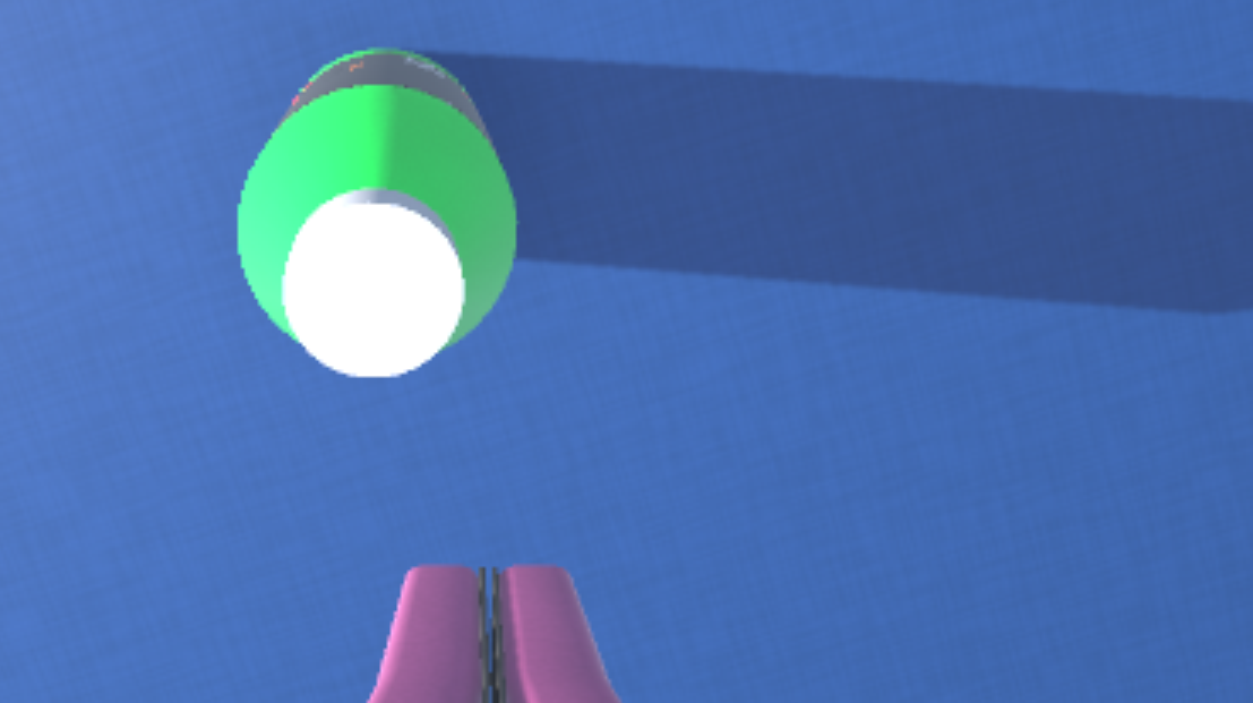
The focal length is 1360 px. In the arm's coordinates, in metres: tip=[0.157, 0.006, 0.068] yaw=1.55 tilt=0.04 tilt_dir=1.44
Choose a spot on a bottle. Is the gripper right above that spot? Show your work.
Bottle: at (378, 239)
Spot straight below the gripper: (450, 328)
Offset right in the picture ~ -0.013 m
Offset up in the picture ~ 0.025 m
Picture right, in the arm's axes = (cos(yaw), sin(yaw)) = (cos(1.55), sin(1.55)) = (0.021, 1.000)
Picture up, in the arm's axes = (-sin(yaw), cos(yaw)) = (-1.000, 0.021)
Move = offset right * picture right + offset up * picture up = -0.013 * (0.021, 1.000) + 0.025 * (-1.000, 0.021) = (-0.025, -0.012) m
New position = tip + move = (0.157, 0.006) + (-0.025, -0.012) = (0.132, -0.006) m
Distance to move = sqrt((-0.025)**2 + (-0.012)**2) = 0.028 m
Lined up (within 0.02 m)? 0.028 >= 0.02, so no
